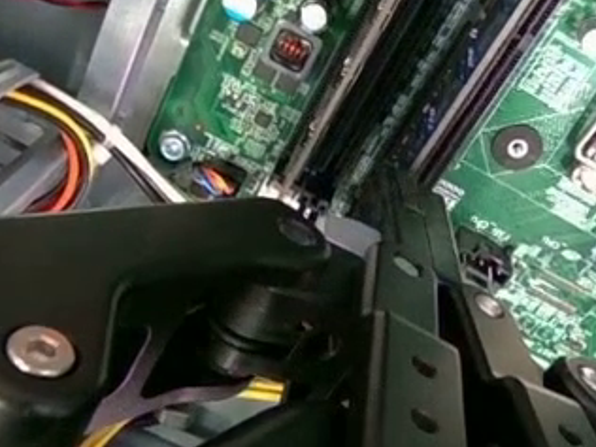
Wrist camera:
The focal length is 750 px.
Input: What is the true 3D distance from point column 85, row 42 to point column 42, row 378? [cm] Round it. Digits only.
Output: 14
Input: Estimate depth: point column 0, row 398. [cm] Round it. Digits only.
Output: 7
Input: Distance between point column 0, row 398 and point column 398, row 117 please
[cm] Round it. Digits only.
Output: 12
Input: Work out how far point column 16, row 417 is from the camera's viewpoint. [cm] Round it. Digits only.
Output: 7
Input: Camera-to-point column 398, row 117 range? [cm] Round it. Digits only.
Output: 17
